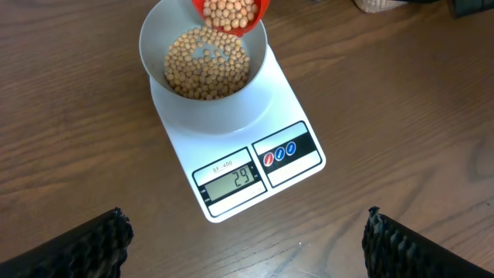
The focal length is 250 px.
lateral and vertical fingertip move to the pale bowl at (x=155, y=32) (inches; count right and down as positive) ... (-3.6, -2.3)
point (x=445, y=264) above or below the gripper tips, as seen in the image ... below
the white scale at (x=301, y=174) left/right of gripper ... right
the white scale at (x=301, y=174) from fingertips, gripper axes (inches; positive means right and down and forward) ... (2.4, 3.6, 6.8)
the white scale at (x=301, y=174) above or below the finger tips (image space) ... above
